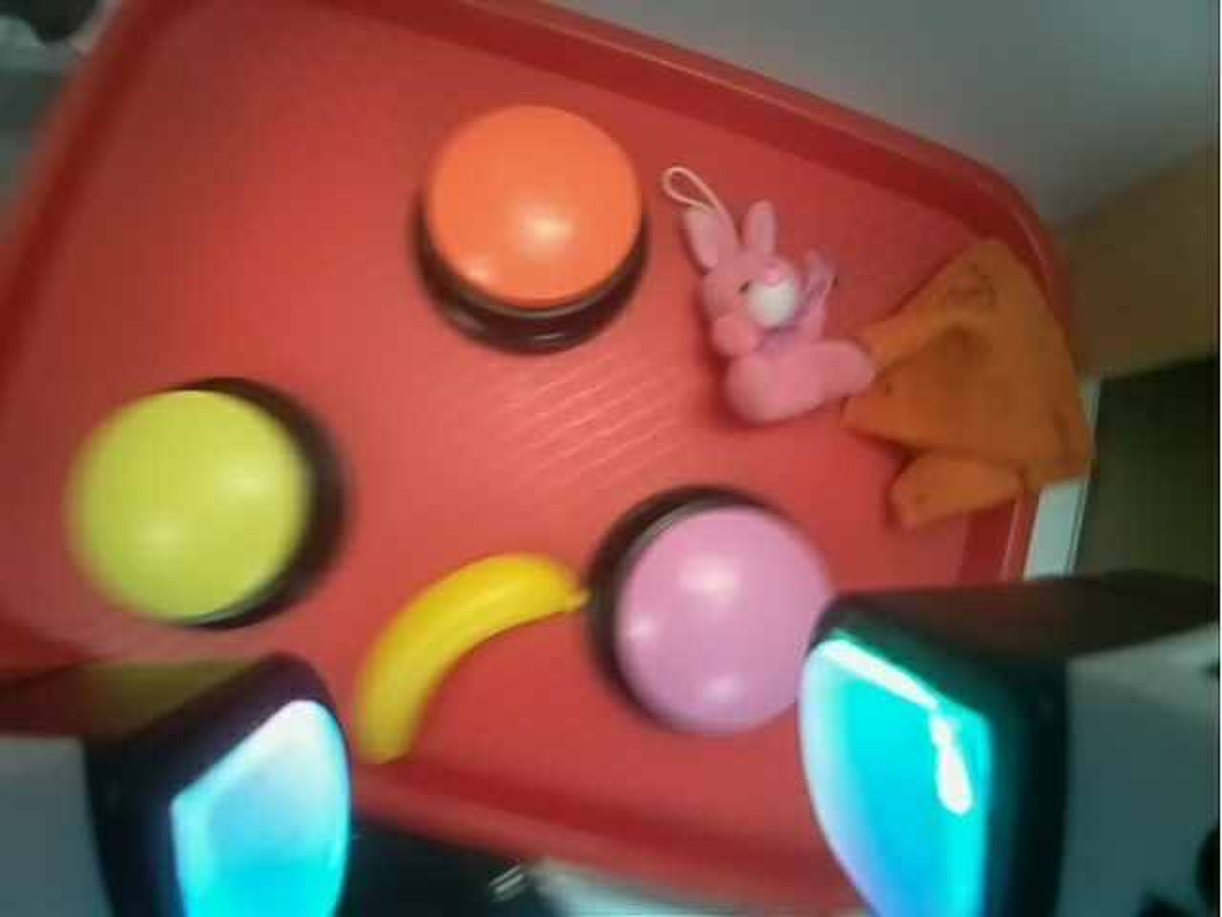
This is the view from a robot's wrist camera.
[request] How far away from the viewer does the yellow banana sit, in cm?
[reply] 21.3cm
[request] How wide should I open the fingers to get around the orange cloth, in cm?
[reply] 8.3cm
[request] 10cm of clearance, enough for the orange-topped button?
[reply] yep
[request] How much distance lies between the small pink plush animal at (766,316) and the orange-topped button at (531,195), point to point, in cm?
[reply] 8.9cm
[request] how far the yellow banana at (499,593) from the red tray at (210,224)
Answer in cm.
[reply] 17.5cm
